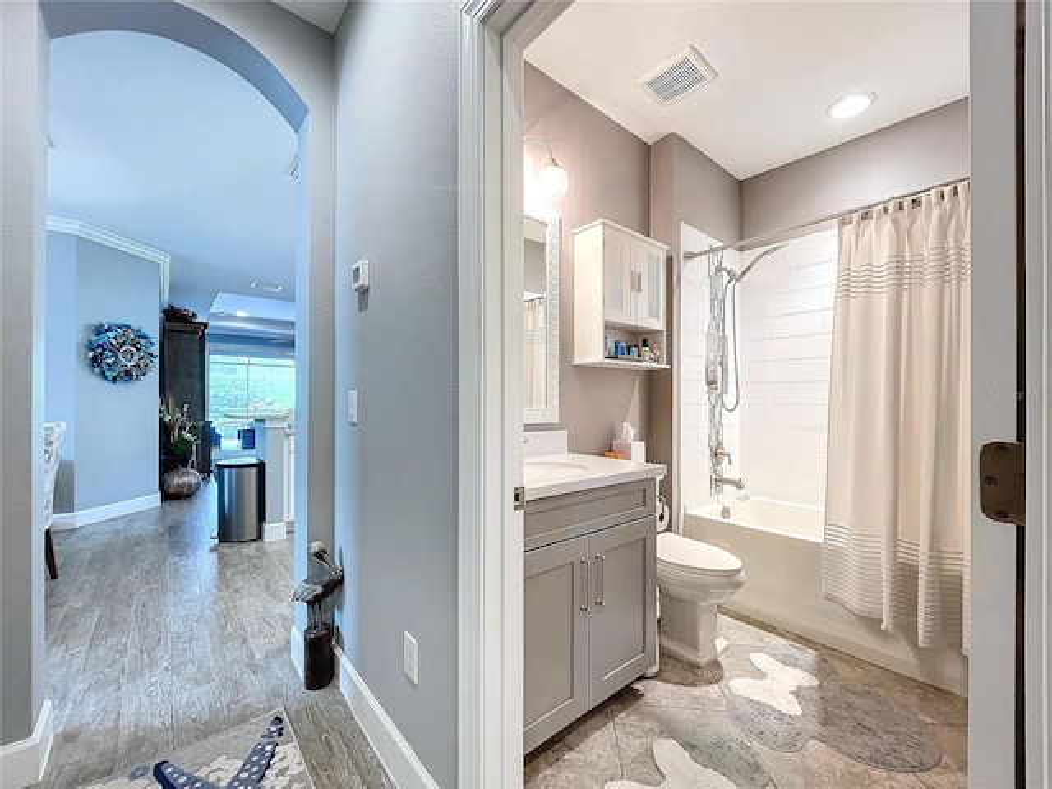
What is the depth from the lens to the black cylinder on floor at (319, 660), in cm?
181.6
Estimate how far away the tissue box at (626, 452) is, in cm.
243.8
